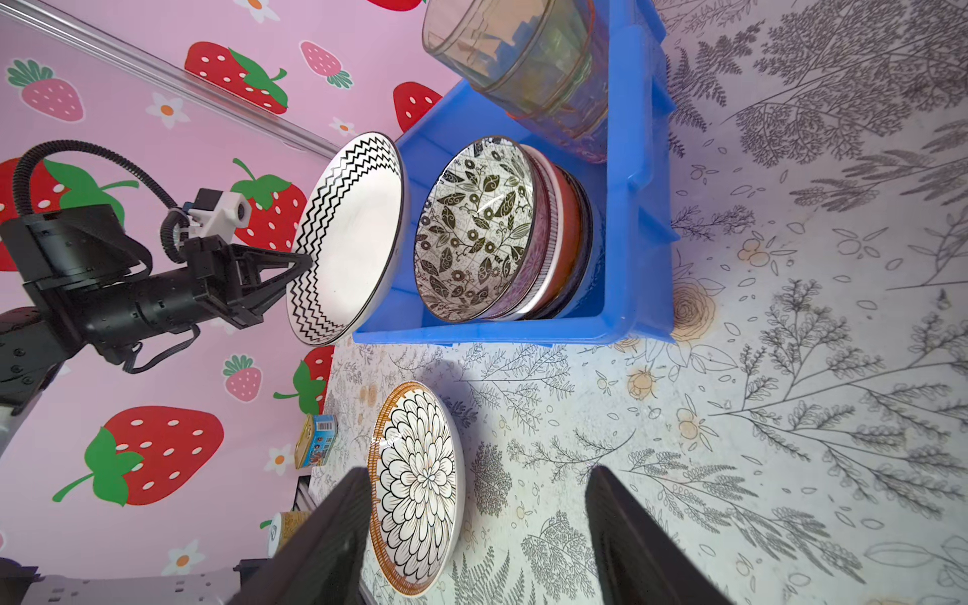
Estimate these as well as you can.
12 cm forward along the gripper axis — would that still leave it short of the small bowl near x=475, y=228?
Yes
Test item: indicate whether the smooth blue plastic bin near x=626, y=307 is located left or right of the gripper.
Right
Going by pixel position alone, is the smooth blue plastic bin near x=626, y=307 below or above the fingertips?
Above
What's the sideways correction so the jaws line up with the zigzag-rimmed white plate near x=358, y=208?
13.2 cm left
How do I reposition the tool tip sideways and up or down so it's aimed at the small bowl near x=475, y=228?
0.1 cm right / 0.6 cm up
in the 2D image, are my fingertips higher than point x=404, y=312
No
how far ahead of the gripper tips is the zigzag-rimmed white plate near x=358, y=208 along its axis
32.7 cm
